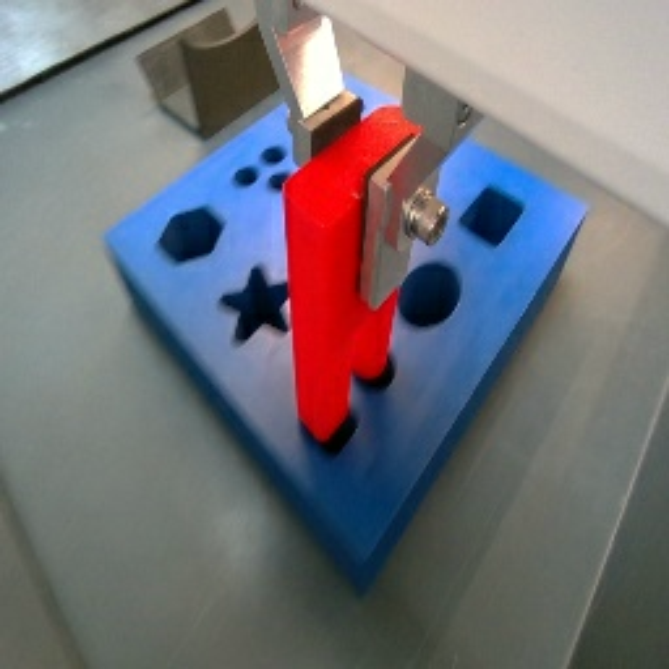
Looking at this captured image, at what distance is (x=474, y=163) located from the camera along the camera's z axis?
0.291m

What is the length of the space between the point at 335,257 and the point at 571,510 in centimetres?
18.6

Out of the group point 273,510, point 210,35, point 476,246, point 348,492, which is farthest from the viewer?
point 210,35

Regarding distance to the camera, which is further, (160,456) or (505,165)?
(505,165)

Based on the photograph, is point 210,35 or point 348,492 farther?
point 210,35

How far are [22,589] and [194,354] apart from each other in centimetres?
12.0

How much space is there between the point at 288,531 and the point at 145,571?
0.253 ft

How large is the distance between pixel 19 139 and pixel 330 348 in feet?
1.481

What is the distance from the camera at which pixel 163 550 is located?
0.220m

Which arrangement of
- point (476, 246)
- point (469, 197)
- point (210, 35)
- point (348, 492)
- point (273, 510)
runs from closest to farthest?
point (348, 492) → point (273, 510) → point (476, 246) → point (469, 197) → point (210, 35)

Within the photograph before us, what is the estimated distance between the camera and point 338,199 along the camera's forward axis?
11.9 centimetres

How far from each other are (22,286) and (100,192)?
0.095m

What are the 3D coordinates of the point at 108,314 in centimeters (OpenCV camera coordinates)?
(-16.2, -1.3, 30.1)

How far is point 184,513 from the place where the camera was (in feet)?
0.751

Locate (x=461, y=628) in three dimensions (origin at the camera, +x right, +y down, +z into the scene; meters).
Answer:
(0.065, 0.106, 0.196)

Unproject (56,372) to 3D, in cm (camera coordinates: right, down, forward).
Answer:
(-18.6, 1.8, 27.9)

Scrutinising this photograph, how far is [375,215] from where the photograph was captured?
117mm

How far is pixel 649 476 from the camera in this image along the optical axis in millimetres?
223

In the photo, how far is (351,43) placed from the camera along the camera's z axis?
0.499 meters

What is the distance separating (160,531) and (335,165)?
18.2 centimetres

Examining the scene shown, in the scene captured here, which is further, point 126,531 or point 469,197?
point 469,197

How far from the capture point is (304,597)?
206mm

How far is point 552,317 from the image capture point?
28.5cm
